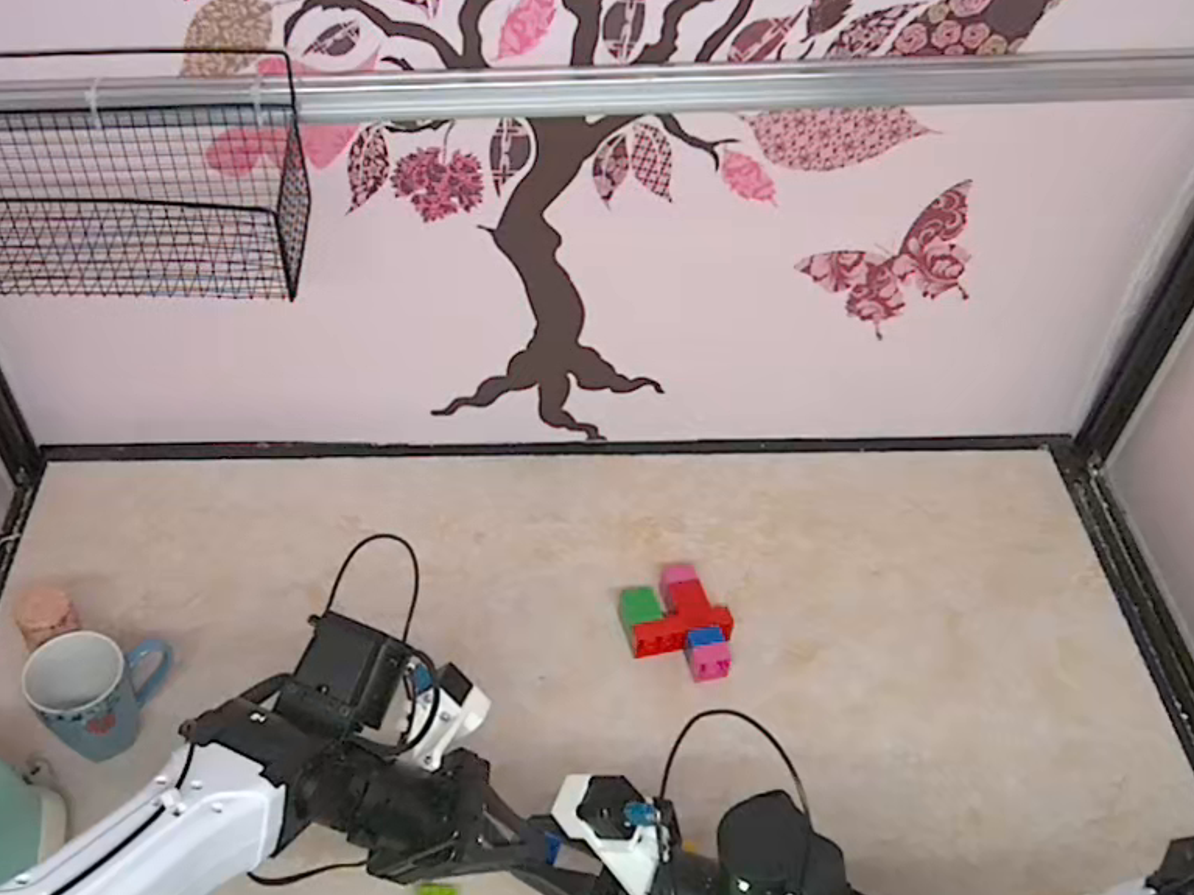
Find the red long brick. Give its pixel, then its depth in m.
(651, 638), 1.061 m
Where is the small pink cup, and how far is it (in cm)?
(42, 614), 95.6 cm
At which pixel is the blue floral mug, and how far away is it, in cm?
(83, 688), 97.9 cm
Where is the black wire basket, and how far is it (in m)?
(17, 159), 0.940 m
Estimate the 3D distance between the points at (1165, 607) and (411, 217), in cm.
85.8
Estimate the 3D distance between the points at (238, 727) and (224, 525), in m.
0.588
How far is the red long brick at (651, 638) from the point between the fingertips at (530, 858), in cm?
31.6
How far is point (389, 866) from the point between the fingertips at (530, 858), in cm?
10.5
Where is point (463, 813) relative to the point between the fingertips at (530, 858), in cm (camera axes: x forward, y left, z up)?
-8.3, 4.4, 5.1
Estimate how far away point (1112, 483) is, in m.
1.270
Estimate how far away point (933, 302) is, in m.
1.164
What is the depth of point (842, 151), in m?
1.030
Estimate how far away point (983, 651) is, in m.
1.075
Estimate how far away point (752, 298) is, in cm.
115.4
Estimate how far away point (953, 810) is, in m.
0.959
